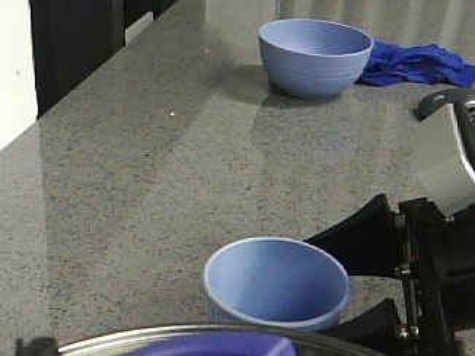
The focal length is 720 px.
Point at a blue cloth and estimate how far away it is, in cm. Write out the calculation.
Location: (392, 63)
Opposite edges: (418, 45), (418, 82)
Span in the image = 82 − 45 = 37 px
Actual span ≈ 5.4 cm
Distance from the camera = focal length × actual span ÷ span in the image = 720 × 5.4 ÷ 37 = 105.1 cm
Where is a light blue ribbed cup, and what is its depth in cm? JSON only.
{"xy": [276, 282], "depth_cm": 44.1}
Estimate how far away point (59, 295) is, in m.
0.53
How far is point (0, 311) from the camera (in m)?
0.51
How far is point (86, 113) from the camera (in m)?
0.81
